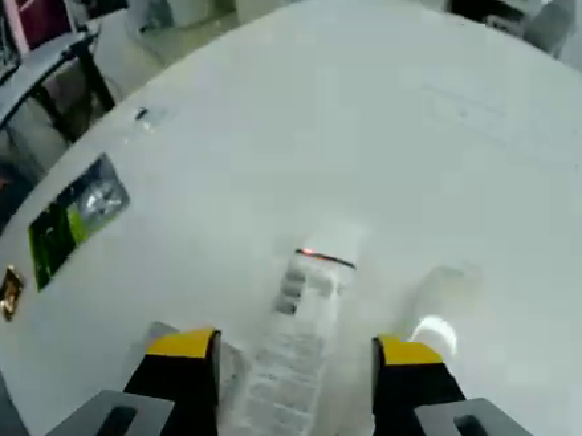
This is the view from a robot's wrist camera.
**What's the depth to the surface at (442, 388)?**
Depth: 6.7 centimetres.

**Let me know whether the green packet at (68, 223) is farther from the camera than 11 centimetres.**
Yes.

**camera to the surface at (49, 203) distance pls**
Looks like 26.8 centimetres.

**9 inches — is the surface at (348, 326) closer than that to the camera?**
Yes.

